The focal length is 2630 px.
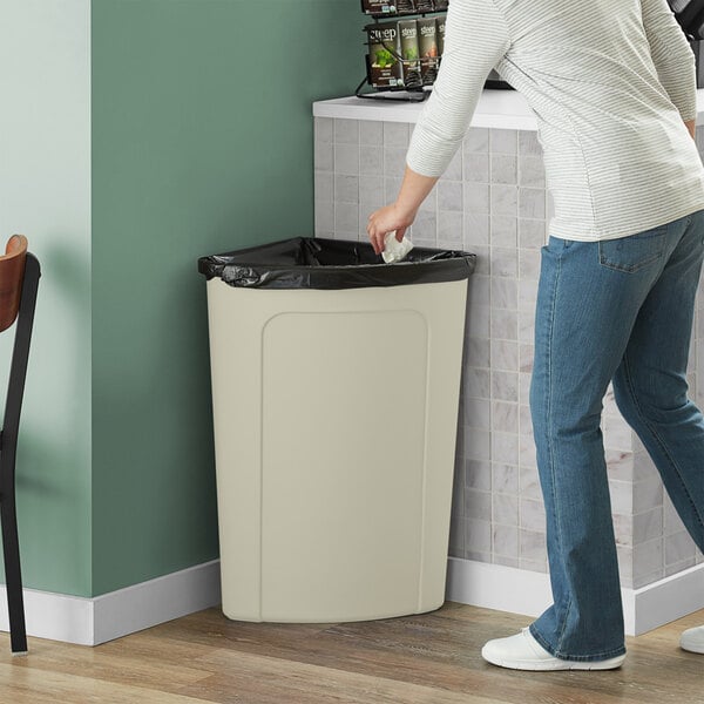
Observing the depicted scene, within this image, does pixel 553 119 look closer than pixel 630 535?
Yes

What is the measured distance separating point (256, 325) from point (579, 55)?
1.00 m

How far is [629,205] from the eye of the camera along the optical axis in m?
3.96

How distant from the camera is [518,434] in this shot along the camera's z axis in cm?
493

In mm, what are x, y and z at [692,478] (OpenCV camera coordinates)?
(565, 209, 4352)

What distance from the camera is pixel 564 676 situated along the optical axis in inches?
170

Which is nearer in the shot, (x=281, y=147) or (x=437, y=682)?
(x=437, y=682)

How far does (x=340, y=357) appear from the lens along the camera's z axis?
4.68m

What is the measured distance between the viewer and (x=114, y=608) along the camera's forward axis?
469 centimetres

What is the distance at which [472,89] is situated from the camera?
3.99m

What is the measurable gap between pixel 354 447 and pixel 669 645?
2.18ft

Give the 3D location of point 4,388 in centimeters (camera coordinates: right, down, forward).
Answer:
(-62, 7, 471)

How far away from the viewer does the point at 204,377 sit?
4987 millimetres

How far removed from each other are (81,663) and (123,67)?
103cm

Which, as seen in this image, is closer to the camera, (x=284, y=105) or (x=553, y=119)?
(x=553, y=119)

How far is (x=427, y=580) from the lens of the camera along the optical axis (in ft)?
16.2

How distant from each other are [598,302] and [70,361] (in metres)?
1.03

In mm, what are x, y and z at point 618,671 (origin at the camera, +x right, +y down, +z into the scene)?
(444, 532, 4368)

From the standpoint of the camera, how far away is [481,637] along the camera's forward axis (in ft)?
15.5

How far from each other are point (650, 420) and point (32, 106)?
1194mm

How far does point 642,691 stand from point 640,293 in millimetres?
655
